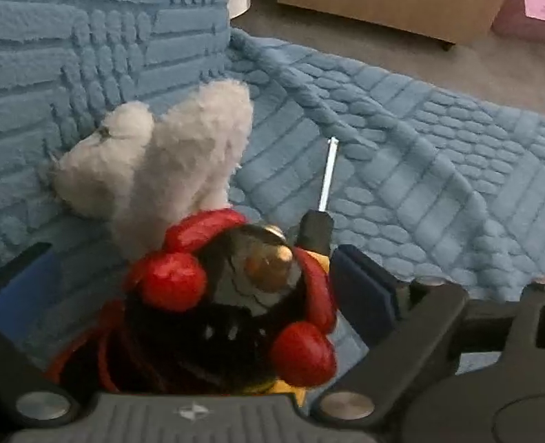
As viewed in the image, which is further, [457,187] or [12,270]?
[457,187]

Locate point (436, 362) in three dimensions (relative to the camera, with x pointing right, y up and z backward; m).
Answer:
(0.028, -0.025, -0.084)

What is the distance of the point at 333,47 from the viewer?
88.4cm

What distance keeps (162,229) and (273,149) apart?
0.132 meters

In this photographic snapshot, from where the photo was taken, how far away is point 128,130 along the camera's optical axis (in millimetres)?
161

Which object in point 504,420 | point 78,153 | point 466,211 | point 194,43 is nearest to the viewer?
point 504,420

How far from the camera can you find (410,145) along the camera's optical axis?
270mm

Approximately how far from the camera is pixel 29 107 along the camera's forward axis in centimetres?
11.6

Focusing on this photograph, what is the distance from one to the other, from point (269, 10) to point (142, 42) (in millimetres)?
789

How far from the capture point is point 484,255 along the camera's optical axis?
24.2 cm

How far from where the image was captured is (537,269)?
0.245m

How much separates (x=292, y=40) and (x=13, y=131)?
820 millimetres

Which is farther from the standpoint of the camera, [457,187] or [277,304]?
[457,187]

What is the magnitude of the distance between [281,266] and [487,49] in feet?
3.325

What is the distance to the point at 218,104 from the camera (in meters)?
0.127

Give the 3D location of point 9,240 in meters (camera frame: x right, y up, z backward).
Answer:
(-0.068, -0.007, -0.124)

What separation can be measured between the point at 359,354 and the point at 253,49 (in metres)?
0.173

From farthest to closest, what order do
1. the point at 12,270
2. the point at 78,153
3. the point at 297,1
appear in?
the point at 297,1 → the point at 78,153 → the point at 12,270

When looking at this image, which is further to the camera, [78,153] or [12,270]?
[78,153]

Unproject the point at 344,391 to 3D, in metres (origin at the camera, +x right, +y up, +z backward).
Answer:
(0.011, -0.025, -0.071)

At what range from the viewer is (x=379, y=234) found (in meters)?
0.245

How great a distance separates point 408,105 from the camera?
0.288 meters

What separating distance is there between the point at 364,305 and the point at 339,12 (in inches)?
33.90
